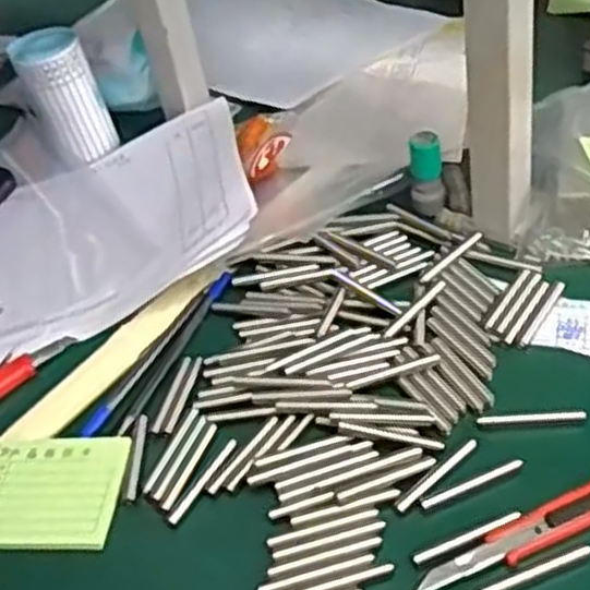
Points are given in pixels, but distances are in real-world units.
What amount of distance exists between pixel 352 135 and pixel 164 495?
1.145ft

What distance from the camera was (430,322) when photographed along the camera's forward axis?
53.9cm

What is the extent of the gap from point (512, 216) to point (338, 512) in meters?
0.240

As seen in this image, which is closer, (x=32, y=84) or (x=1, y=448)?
(x=1, y=448)

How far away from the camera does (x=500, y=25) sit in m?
0.483

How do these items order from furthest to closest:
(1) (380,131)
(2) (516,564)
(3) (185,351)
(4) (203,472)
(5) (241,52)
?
(5) (241,52) > (1) (380,131) > (3) (185,351) > (4) (203,472) > (2) (516,564)

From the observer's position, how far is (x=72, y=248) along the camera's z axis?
66.0cm

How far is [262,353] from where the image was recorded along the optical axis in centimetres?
54.4

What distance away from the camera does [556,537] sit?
0.424 meters

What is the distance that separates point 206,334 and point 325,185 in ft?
0.575

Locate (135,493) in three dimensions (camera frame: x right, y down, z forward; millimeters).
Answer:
(-87, 109, 488)

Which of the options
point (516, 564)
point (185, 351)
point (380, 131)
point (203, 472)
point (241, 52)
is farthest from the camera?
point (241, 52)

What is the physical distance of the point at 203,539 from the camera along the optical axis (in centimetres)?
46.1

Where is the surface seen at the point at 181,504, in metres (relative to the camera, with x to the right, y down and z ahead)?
(-0.061, 0.113, 0.478)

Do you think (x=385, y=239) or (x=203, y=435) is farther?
(x=385, y=239)

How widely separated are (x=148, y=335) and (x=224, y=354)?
63 millimetres

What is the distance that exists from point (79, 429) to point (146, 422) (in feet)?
0.144

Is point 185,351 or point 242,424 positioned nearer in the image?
point 242,424

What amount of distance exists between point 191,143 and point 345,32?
0.287 metres

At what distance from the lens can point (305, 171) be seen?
0.693m

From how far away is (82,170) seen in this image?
0.737 metres

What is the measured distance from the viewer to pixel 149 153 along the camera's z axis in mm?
727

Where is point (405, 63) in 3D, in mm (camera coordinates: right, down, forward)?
(98, -206, 764)
